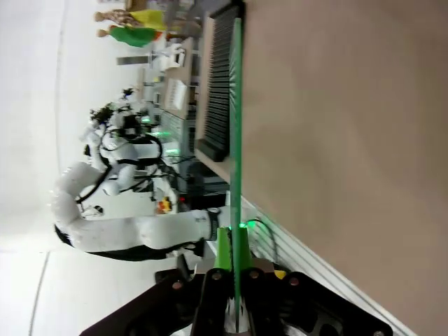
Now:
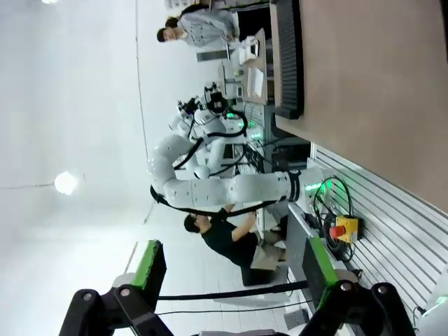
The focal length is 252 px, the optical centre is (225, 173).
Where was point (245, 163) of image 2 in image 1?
[158, 176]
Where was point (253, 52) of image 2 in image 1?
[177, 61]
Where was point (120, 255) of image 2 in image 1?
[33, 267]
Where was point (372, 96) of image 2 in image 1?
[327, 169]
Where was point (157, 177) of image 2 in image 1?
[60, 218]
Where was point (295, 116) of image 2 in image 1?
[220, 158]
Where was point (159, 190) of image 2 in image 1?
[62, 229]
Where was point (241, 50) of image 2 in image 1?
[164, 57]
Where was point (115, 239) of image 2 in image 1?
[27, 249]
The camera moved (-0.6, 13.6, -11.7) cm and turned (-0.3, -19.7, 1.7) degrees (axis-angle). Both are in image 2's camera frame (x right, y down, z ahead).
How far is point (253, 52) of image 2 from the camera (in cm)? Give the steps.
In image 1: (177, 61)
Lens distortion: too large to triangulate
Depth ≈ 194.1 cm
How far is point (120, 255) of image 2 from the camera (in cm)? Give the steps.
In image 1: (33, 267)
Lens distortion: too large to triangulate
Depth ≈ 376.0 cm
